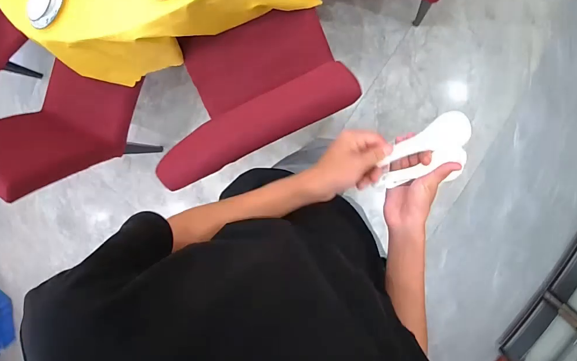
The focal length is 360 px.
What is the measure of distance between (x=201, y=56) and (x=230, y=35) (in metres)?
0.117

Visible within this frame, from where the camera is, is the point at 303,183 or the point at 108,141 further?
the point at 108,141

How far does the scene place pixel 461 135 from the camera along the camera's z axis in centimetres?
42.7

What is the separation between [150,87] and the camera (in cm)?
155.3

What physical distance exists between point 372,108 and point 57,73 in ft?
4.193

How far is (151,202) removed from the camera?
168.6cm

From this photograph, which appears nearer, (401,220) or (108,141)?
(401,220)

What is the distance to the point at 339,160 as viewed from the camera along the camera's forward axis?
437mm

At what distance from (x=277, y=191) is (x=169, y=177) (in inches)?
10.49

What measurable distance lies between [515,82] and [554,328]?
121.8 centimetres

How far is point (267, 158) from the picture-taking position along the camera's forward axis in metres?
1.461

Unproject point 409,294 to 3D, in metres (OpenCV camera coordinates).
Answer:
(0.163, 0.162, 0.462)

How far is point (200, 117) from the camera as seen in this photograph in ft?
4.924

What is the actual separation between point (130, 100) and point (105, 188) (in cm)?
72.2

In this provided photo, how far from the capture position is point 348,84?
58.7 centimetres

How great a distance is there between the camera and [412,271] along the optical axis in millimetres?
460

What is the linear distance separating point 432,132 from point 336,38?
1.115m

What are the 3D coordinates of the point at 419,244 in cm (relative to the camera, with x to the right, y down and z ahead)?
(17.5, 9.0, 45.9)

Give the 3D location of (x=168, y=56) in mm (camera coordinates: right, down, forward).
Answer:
(-400, -392, 1080)

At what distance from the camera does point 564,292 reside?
1.324 metres
